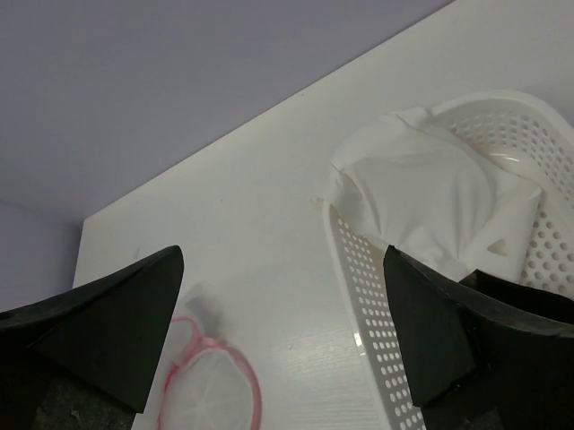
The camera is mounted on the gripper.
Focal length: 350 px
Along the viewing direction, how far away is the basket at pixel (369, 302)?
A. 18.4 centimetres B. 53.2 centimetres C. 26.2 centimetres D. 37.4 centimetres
D. 37.4 centimetres
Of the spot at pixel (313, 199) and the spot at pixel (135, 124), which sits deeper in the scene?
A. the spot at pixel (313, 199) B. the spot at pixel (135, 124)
B. the spot at pixel (135, 124)
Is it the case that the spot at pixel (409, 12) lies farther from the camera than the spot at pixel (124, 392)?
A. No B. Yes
B. Yes
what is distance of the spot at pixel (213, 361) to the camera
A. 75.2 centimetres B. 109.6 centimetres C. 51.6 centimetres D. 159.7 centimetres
C. 51.6 centimetres
